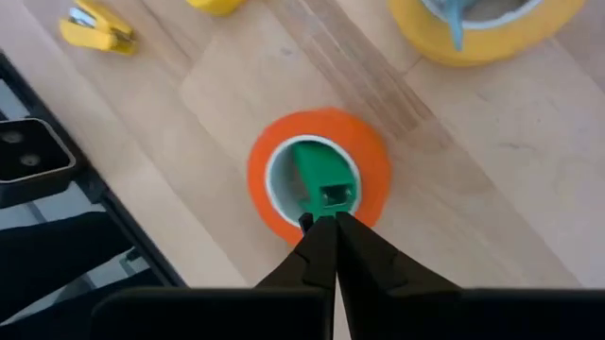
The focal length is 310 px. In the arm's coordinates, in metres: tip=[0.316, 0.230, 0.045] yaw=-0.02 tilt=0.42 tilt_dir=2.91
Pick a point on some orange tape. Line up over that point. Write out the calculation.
Orange tape: pixel (320, 175)
Spot straight below the gripper: (361, 189)
Gap right in the image ≈ -0.006 m
Gap up in the image ≈ 0.017 m
Image right, in the arm's axes = (cos(yaw), sin(yaw)) = (cos(-0.02), sin(-0.02)) = (1.000, -0.020)
Image up, in the arm's axes = (-sin(yaw), cos(yaw)) = (0.020, 1.000)
Move = gap right × image right + gap up × image up = -0.006 × (1.000, -0.020) + 0.017 × (0.020, 1.000) = (-0.006, 0.017) m
Target = tip + move = (0.316, 0.230) + (-0.006, 0.017) = (0.310, 0.247) m
Distance to move = √((-0.006)² + 0.017²) = 0.018 m
Lined up to begin with (within 0.02 m)? 0.018 < 0.02, so yes
